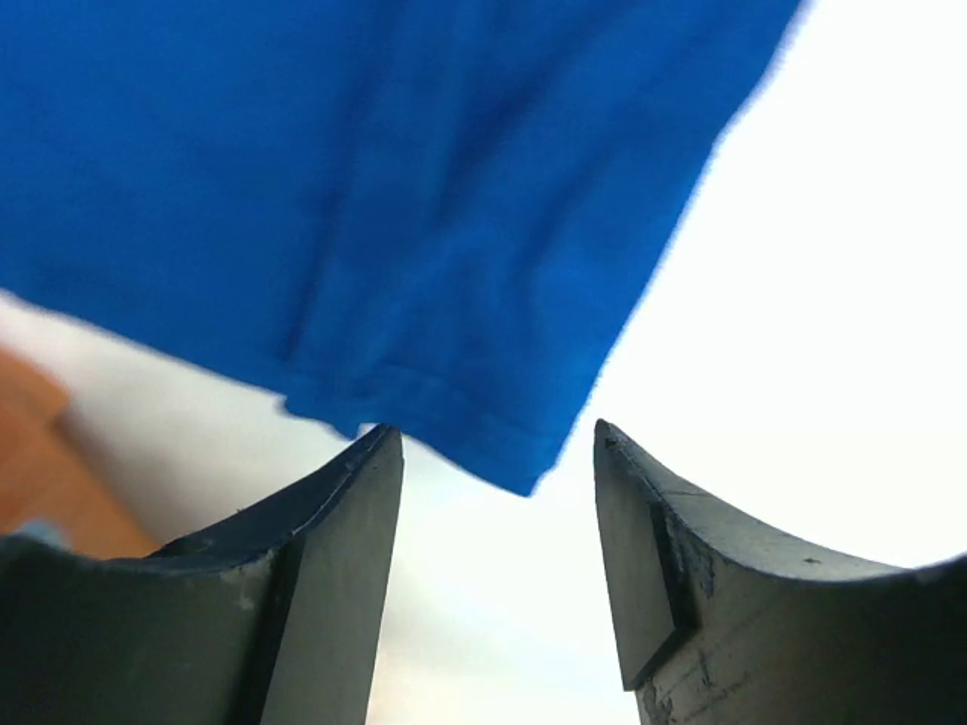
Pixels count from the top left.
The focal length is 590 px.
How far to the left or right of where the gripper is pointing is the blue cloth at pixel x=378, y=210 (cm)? Left: 3.9 centimetres.
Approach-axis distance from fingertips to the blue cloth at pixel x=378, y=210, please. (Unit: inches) ~3.2 inches.
